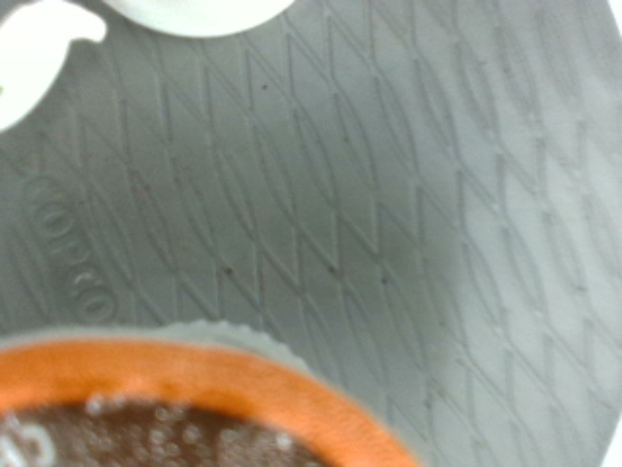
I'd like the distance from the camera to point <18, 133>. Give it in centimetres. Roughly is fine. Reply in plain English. The camera is separated from point <18, 133> by 13 cm.
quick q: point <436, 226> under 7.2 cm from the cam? No
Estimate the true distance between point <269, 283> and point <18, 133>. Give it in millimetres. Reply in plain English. Measured point to point, point <269, 283> and point <18, 133> are 65 mm apart.
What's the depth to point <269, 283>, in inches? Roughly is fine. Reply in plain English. The z-distance from the camera to point <269, 283> is 5 in.
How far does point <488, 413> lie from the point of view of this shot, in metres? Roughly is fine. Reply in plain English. In camera coordinates, point <488, 413> has a depth of 0.14 m.
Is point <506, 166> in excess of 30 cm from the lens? No
